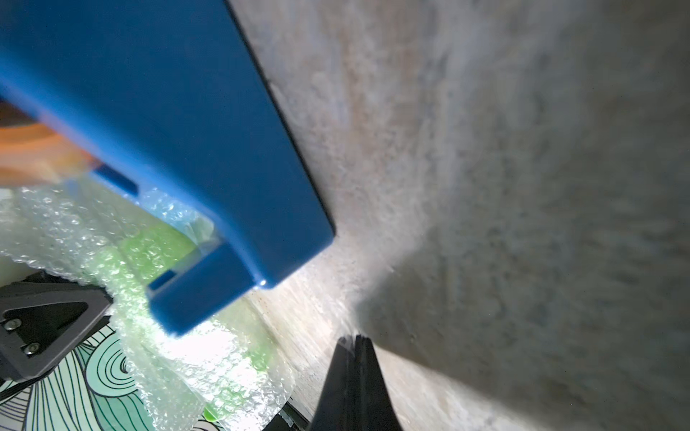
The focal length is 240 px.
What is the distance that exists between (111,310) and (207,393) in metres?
0.099

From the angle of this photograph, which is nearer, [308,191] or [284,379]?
[308,191]

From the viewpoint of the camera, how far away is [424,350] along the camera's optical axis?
7.5 cm

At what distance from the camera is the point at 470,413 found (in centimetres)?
7.7

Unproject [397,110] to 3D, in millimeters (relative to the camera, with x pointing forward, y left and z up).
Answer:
(42, -8, 17)

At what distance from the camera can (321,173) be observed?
0.205ft

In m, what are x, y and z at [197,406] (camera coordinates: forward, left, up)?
(0.206, 0.129, -0.154)

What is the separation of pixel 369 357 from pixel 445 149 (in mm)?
66

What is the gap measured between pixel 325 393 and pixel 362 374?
0.039ft

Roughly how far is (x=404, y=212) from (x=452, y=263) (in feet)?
0.046

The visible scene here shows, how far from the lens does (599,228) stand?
0.034 meters

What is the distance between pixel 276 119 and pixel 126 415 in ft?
2.916

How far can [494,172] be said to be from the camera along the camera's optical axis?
0.039 m

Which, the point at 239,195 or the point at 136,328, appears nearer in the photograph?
the point at 239,195

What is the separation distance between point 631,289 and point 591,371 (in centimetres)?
1.9

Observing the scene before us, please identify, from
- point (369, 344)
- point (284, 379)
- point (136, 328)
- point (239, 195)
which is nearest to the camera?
point (239, 195)

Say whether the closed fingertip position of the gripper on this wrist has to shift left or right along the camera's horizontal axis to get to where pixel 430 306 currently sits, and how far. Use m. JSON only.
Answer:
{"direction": "right", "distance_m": 0.020}

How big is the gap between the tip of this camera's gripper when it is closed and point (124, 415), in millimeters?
841

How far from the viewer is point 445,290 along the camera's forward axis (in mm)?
56

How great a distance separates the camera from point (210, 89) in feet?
0.164

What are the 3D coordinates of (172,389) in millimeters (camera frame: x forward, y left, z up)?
(195, 143, -133)

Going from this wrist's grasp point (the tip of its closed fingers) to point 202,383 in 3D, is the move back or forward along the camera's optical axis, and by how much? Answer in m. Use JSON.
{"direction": "forward", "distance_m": 0.106}

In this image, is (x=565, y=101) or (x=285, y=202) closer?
(x=565, y=101)

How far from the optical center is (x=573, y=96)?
3.1cm

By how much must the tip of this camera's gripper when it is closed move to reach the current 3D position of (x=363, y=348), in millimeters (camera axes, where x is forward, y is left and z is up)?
(-12, -4, 7)

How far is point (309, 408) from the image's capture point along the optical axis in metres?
0.325

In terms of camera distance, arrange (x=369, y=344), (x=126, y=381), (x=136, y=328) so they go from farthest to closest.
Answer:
1. (x=126, y=381)
2. (x=136, y=328)
3. (x=369, y=344)
